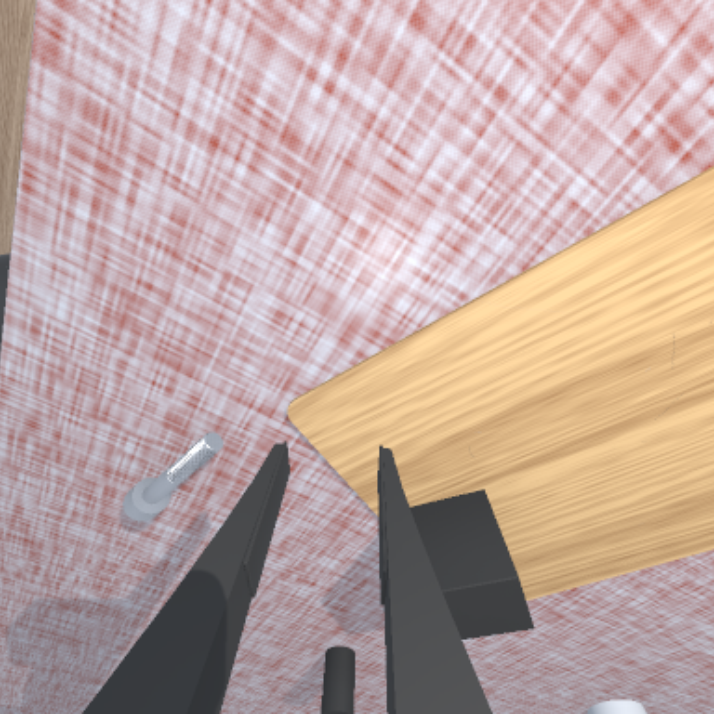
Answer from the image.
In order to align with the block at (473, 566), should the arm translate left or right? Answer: right
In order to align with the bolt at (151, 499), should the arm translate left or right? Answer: left
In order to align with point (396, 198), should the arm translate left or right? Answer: right
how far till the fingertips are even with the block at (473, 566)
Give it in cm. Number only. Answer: 1.7
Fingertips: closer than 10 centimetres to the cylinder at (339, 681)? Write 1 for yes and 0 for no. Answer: 0
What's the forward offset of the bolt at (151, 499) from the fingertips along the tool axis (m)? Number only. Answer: 0.043
